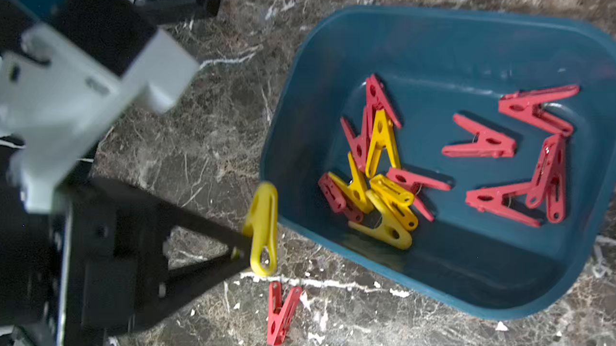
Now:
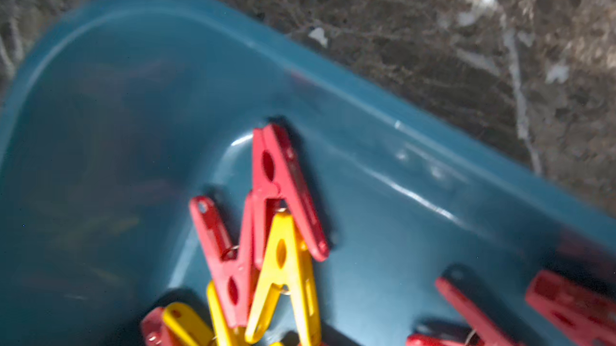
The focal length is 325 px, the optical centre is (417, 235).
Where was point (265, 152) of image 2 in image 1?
[371, 85]
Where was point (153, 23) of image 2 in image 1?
[339, 20]
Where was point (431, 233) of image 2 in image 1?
[449, 101]
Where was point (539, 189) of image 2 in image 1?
[459, 13]
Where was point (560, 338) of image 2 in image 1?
[524, 129]
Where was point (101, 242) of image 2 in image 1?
[308, 129]
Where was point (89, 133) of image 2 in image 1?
[312, 74]
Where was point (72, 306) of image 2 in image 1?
[297, 157]
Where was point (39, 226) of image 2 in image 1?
[294, 110]
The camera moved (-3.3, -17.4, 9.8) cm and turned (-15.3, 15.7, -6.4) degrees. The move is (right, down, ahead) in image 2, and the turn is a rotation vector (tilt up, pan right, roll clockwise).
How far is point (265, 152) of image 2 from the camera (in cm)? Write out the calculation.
Same point in image 1: (371, 85)
Lens distortion: small, but non-square pixels can throw off triangulation
Depth ≈ 13.3 cm
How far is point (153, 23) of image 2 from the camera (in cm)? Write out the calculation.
Same point in image 1: (339, 20)
Lens distortion: small, but non-square pixels can throw off triangulation
Depth ≈ 8.0 cm
